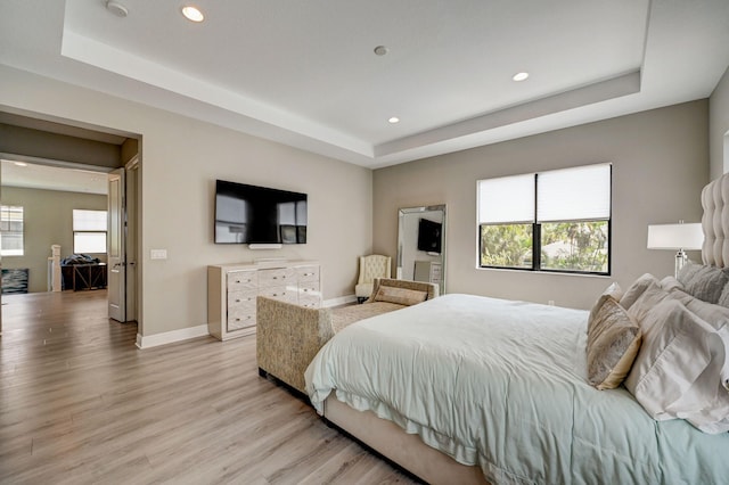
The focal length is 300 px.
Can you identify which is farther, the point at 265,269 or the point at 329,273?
the point at 329,273

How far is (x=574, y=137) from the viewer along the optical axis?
416cm

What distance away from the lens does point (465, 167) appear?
5234 mm

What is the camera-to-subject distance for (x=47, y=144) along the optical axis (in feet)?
13.8

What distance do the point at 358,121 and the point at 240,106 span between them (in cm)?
167

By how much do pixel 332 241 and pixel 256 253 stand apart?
1.54 meters

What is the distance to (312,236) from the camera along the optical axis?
5.55 metres

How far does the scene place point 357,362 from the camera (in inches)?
76.6

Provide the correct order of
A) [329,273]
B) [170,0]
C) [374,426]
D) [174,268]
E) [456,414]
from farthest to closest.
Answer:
[329,273]
[174,268]
[170,0]
[374,426]
[456,414]

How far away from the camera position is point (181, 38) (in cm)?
272

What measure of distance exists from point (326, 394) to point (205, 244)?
3.04 m

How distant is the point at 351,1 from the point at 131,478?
340 cm

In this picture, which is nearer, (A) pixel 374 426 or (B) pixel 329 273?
(A) pixel 374 426

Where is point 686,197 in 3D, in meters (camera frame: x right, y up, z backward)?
(3.66, 0.51, -3.45)

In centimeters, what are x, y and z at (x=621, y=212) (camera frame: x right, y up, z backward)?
(326, 38, -385)

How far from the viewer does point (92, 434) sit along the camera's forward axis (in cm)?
205

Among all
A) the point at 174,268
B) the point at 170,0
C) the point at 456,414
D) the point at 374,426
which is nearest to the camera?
the point at 456,414

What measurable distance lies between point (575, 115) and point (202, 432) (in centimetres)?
505

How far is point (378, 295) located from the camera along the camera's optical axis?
3.84 meters

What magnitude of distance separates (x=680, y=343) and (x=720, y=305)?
0.54 meters

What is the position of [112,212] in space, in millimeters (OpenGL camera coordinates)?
(-4188, 501, -5039)

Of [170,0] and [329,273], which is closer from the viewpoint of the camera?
[170,0]

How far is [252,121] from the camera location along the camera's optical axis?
4.06 metres
